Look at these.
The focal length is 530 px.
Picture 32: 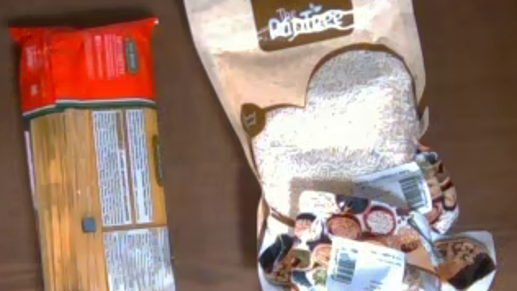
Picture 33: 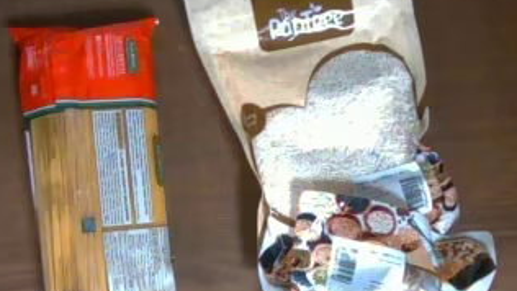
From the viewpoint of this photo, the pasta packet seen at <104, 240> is 13.0 inches away.
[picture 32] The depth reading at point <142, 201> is 13.5 inches.
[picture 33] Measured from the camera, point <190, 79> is 15.3 inches away.
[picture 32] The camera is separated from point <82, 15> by 15.2 inches.
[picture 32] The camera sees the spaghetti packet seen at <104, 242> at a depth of 13.0 inches.
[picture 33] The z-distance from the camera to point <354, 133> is 14.3 inches.
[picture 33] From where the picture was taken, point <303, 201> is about 13.6 inches away.
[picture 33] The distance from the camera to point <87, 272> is 12.9 inches.
